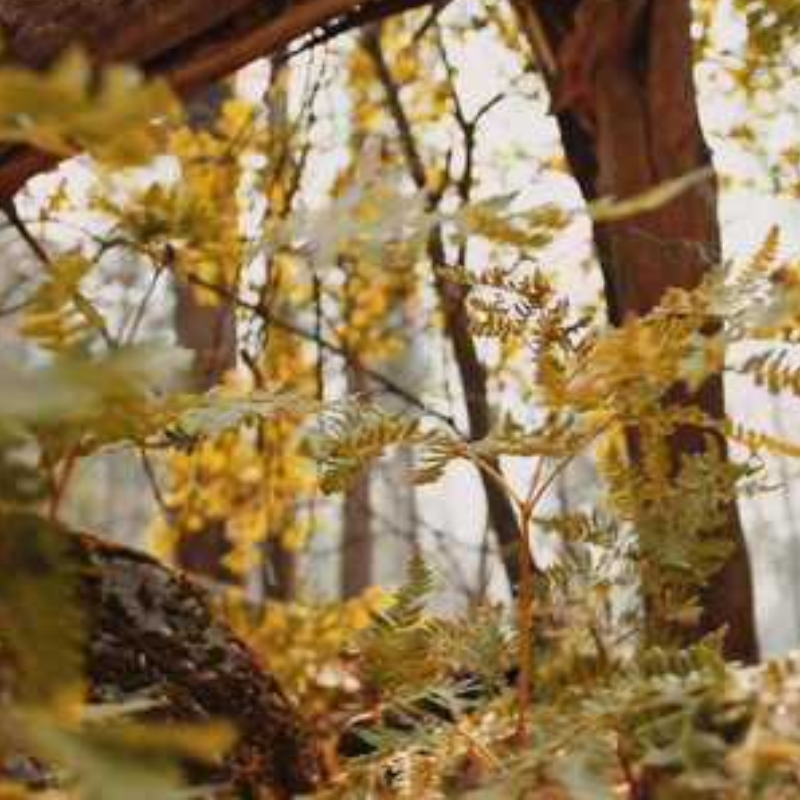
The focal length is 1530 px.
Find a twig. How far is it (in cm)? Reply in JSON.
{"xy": [331, 350], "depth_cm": 292.3}
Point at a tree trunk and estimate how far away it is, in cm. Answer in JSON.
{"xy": [455, 331], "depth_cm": 388.0}
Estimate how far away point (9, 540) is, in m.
1.373
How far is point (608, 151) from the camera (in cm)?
294.5
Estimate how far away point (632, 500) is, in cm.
192.6
